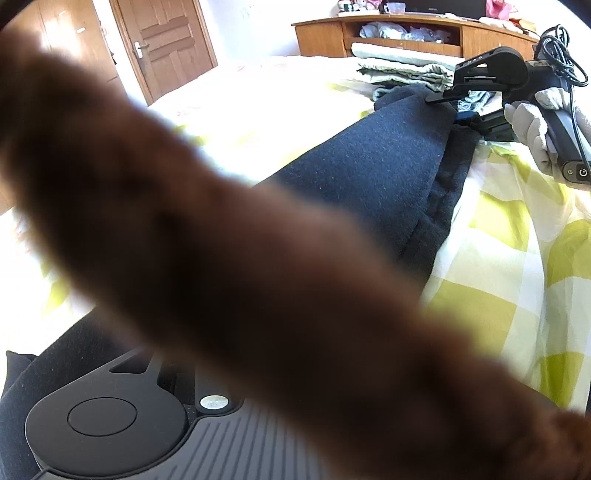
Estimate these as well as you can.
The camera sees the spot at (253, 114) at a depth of 16.9in.
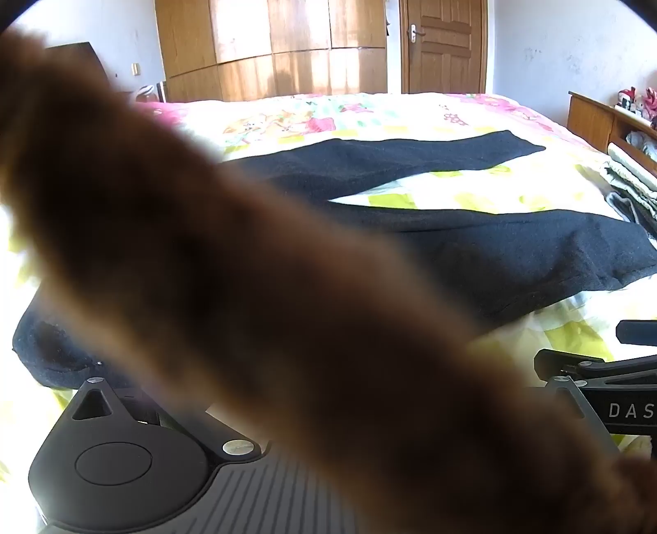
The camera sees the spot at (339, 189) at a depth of 14.1in.
